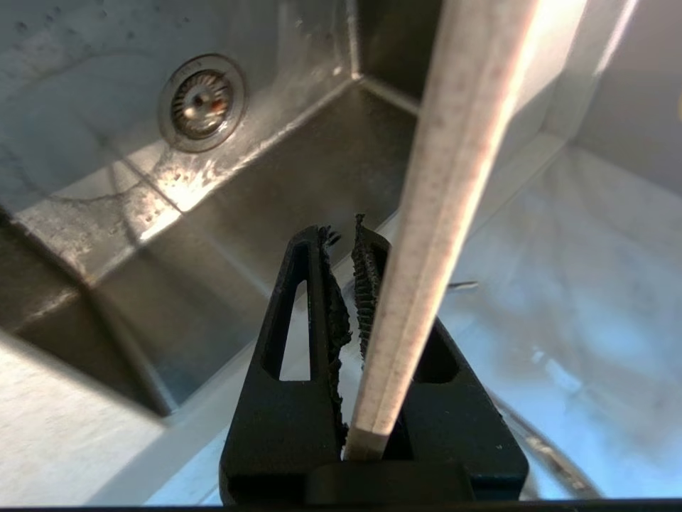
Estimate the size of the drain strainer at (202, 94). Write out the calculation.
True size: about 10.9 cm
Edge pixels: (202, 56), (202, 151)
Size in pixels = 151 - 56 = 95 px
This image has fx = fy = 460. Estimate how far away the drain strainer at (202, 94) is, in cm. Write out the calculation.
Distance from the camera = focal length * true size / size in pixels = 460 * 10.9 / 95 = 52.8 cm
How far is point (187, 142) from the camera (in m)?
0.54
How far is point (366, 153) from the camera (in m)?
0.60
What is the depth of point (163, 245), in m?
0.57
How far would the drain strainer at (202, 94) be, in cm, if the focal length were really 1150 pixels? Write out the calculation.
Distance from the camera = focal length * true size / size in pixels = 1150 * 10.9 / 95 = 131.9 cm
